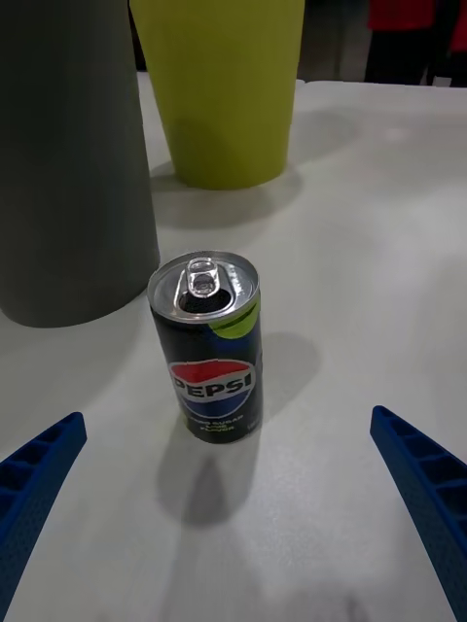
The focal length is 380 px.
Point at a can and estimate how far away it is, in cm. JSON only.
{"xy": [206, 321], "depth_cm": 16.0}
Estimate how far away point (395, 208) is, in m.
0.417
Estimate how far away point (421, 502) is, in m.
0.105
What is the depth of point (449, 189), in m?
0.440
